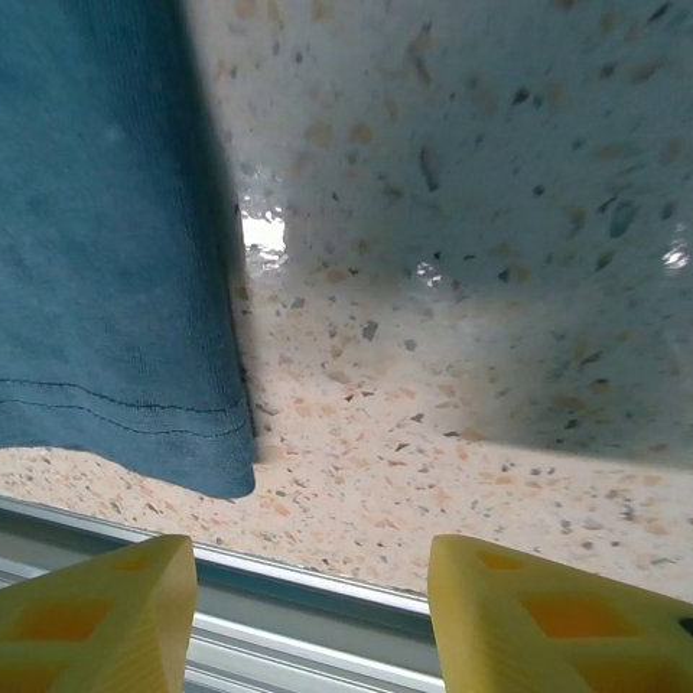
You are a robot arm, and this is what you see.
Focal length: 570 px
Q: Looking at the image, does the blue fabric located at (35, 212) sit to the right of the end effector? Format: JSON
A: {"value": false}
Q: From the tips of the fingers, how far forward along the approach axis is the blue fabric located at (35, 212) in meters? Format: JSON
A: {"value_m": 0.033}
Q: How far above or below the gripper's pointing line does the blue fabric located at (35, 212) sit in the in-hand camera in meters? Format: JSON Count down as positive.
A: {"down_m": -0.050}
